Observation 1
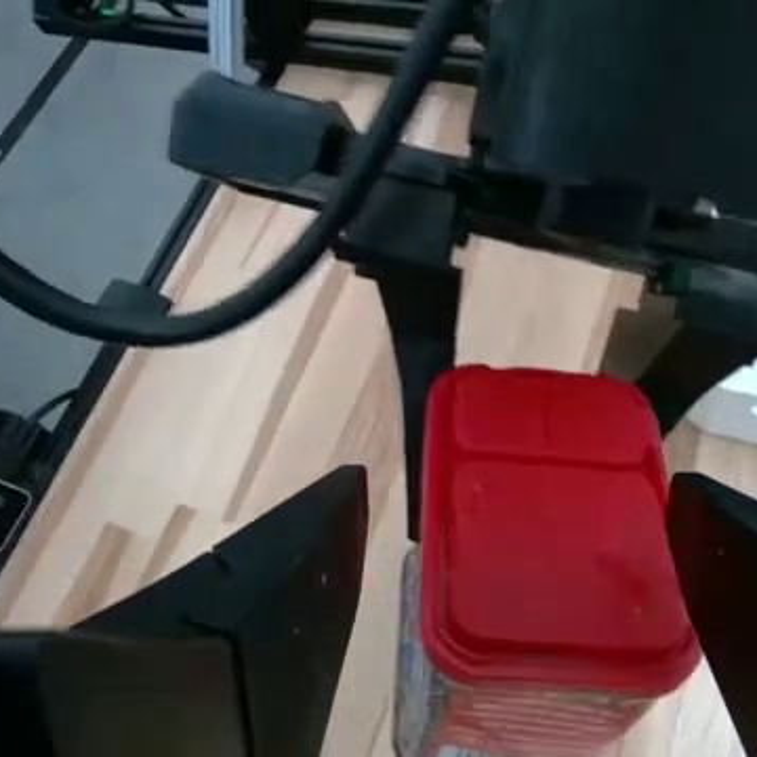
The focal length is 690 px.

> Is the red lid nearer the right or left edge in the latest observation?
Right
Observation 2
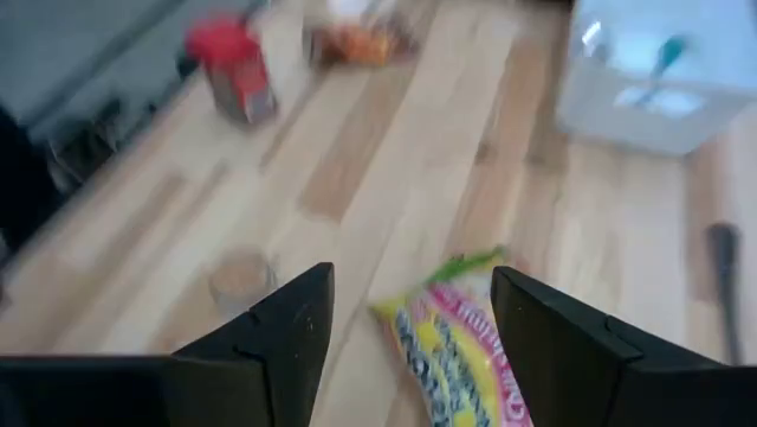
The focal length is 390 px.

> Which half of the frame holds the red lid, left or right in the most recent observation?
Left
